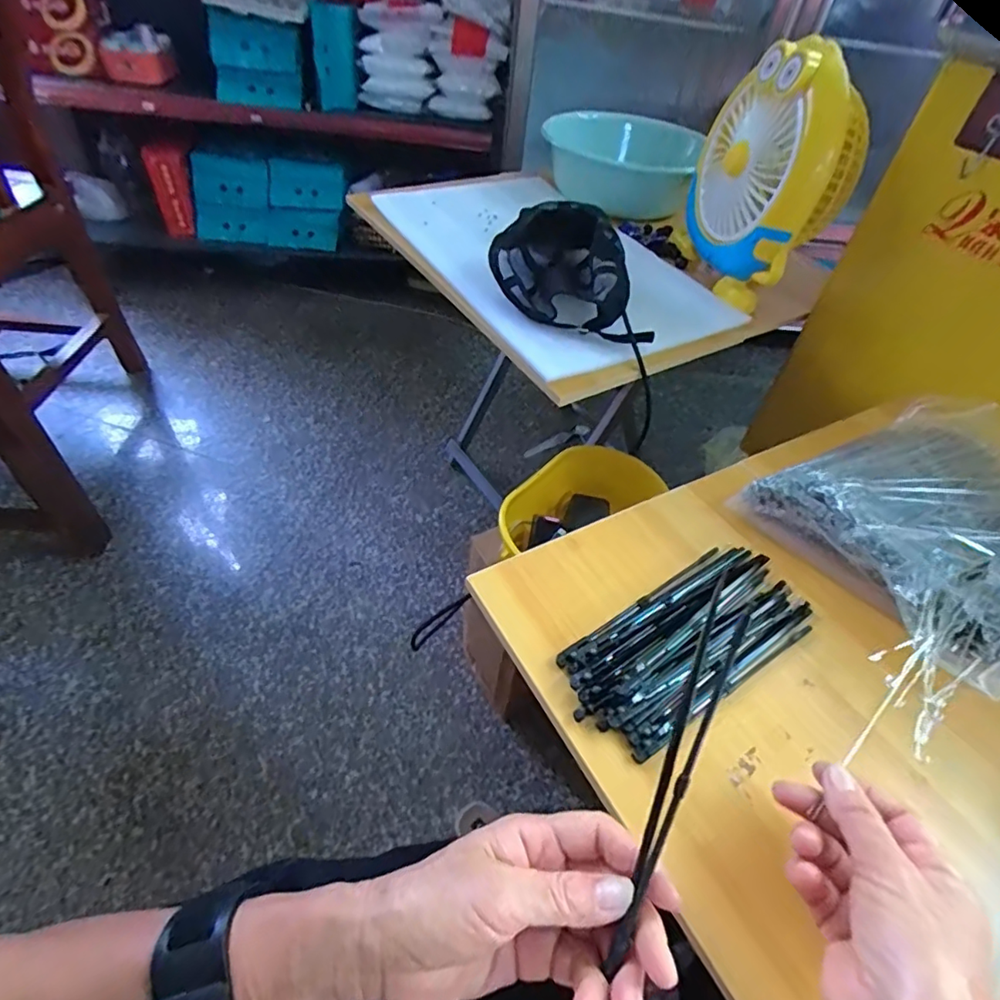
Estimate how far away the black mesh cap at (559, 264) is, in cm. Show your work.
Edge pixels: (560, 201), (561, 329)
Actual size: about 16.0 cm
Size in pixels = sqrt((561 - 560)^2 + (329 - 201)^2) = 128 px
Focal length: about 550 px
Distance from the camera = focal length * actual size / size in pixels = 550 * 16.0 / 128 = 68.8 cm
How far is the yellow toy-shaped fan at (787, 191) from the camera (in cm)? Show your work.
Edge pixels: (847, 68), (701, 264)
Actual size: about 31.6 cm
Size in pixels = sqrt((847 - 701)^2 + (264 - 68)^2) = 244 px
Distance from the camera = focal length * actual size / size in pixels = 550 * 31.6 / 244 = 71.2 cm
